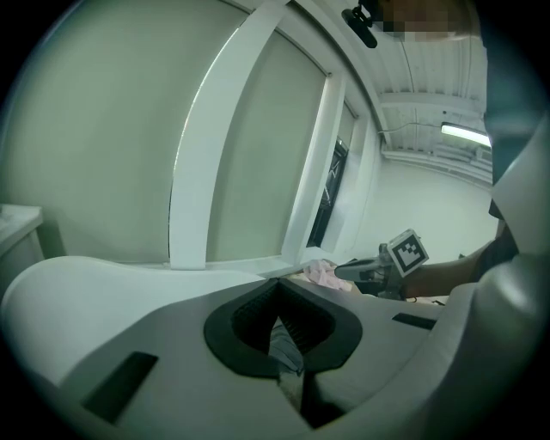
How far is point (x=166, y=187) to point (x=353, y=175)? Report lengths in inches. 90.4 inches
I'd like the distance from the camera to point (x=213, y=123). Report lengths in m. 0.552 meters
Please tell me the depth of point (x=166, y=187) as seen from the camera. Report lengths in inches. 24.6 inches
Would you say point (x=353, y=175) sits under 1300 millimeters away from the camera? no
